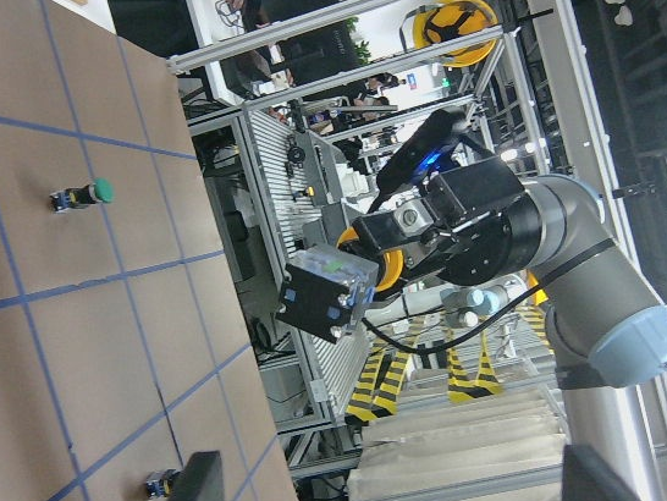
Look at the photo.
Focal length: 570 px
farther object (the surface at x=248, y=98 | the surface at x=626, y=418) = The surface at x=248, y=98
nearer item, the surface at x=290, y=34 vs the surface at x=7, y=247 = The surface at x=7, y=247
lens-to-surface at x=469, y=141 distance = 45.5 cm
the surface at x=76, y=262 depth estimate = 82.5 cm
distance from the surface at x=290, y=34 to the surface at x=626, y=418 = 118.1 cm
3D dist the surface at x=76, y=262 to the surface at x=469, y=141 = 61.0 cm
